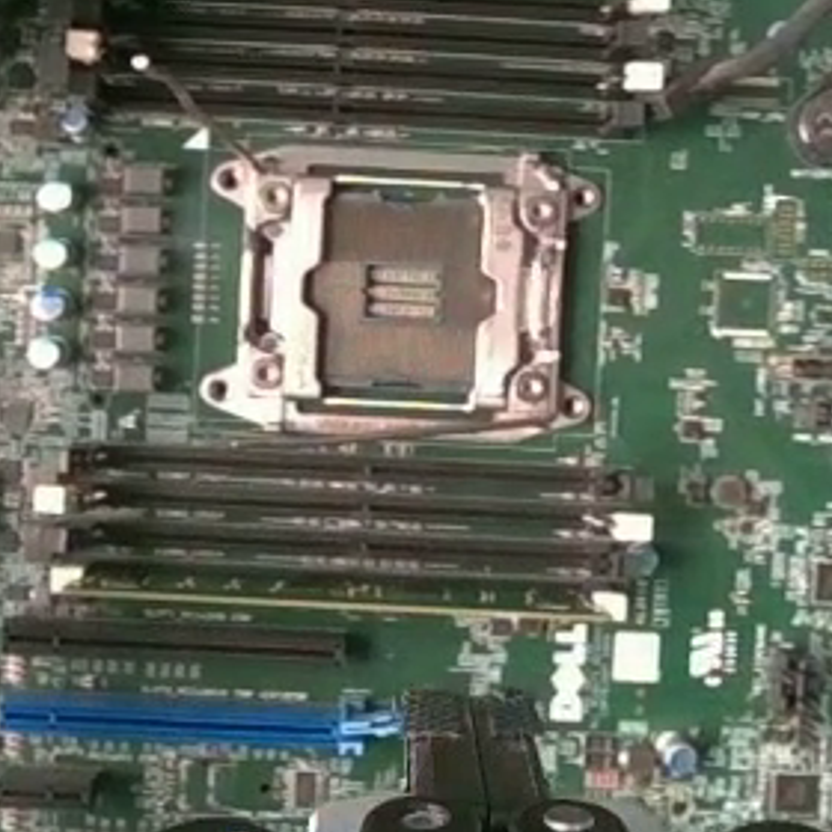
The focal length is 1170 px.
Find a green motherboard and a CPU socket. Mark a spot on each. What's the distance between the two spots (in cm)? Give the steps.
Green motherboard: at (334, 358), depth ≈ 31.1 cm
CPU socket: at (399, 274), depth ≈ 31.2 cm
Difference in the image plane ≈ 2.8 cm
Depth difference = 31.2 − 31.1 = 0.1 cm
Total distance = √(difference in the image plane² + depth difference²) = √(2.8² + 0.1²) = 2.8 cm
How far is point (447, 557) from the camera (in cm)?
31.2
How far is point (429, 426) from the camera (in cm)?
31.2
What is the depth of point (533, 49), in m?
0.310
